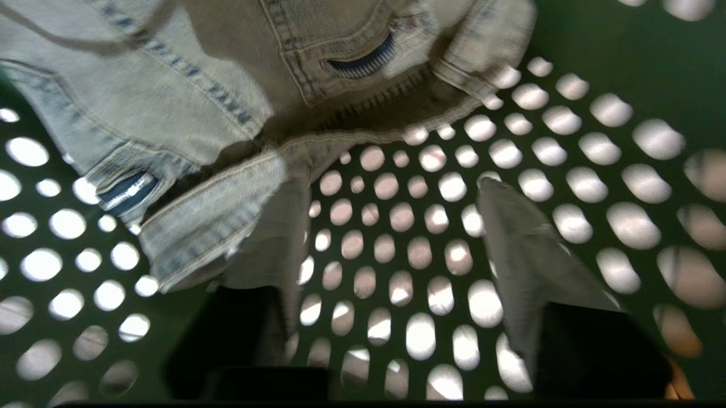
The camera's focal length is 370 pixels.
(1) Find the depth of point column 323, row 236.
[a] 68 mm [b] 151 mm [c] 101 mm [d] 226 mm
Solution: [d]
(2) How far does the camera sit from the pale denim garment at column 227, row 113?
[a] 230 mm [b] 111 mm [c] 473 mm [d] 54 mm
Solution: [a]
(3) Tell me the distance from the camera to point column 213, row 246.
[a] 140 mm [b] 82 mm [c] 48 mm [d] 238 mm
Solution: [d]
